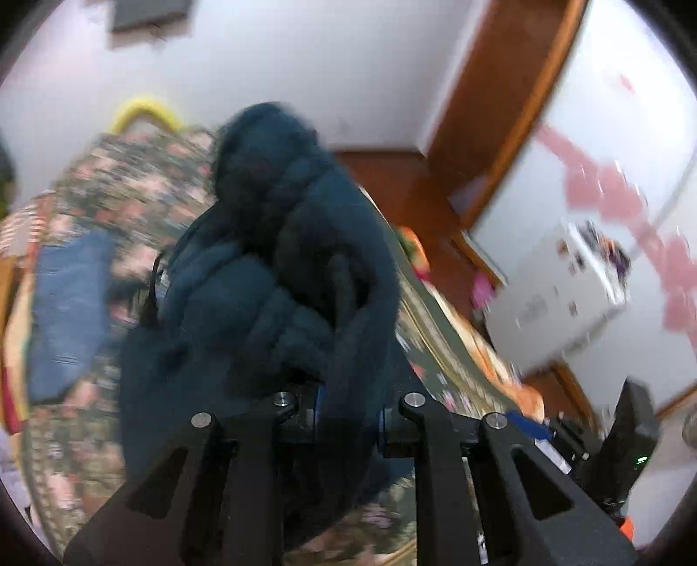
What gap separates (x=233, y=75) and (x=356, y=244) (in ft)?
4.79

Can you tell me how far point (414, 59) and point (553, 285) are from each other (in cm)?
169.9

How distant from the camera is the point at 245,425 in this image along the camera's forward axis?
0.07 meters

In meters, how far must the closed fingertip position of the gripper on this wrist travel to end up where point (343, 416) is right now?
0.05

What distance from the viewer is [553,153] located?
83.9 cm

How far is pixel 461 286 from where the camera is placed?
1277 mm

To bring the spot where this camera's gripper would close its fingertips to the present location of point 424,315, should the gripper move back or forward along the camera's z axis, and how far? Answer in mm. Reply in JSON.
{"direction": "forward", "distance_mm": 283}

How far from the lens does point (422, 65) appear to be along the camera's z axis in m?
1.43

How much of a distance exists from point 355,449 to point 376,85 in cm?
194.9

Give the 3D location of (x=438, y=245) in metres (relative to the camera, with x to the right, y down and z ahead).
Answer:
(0.489, -0.201, 1.427)

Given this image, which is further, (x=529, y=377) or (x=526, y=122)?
(x=529, y=377)

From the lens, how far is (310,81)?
1.22 m

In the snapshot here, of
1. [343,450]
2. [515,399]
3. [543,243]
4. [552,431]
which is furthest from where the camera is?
[543,243]

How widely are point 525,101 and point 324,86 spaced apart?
122.2 centimetres

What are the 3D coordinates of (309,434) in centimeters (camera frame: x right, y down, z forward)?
(-1.2, 4.5, 7.0)

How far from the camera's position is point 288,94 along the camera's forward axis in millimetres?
1227

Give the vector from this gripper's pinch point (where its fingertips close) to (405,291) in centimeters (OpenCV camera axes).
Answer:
(9.0, -1.9, 30.0)

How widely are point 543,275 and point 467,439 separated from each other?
100.9 cm

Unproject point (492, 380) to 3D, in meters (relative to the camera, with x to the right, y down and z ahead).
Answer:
(0.228, 0.159, 0.367)

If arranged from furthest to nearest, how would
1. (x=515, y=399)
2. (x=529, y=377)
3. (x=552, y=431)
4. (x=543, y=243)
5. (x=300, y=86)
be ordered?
(x=300, y=86)
(x=529, y=377)
(x=543, y=243)
(x=515, y=399)
(x=552, y=431)

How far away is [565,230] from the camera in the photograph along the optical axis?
71.6cm

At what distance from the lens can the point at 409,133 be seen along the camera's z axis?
1.99 meters

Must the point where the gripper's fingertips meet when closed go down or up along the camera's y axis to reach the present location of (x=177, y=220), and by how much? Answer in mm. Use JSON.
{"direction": "up", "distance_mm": 133}

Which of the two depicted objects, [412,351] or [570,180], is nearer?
[412,351]

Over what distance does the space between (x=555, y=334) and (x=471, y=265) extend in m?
0.72

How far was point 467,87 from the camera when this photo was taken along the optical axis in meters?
1.47
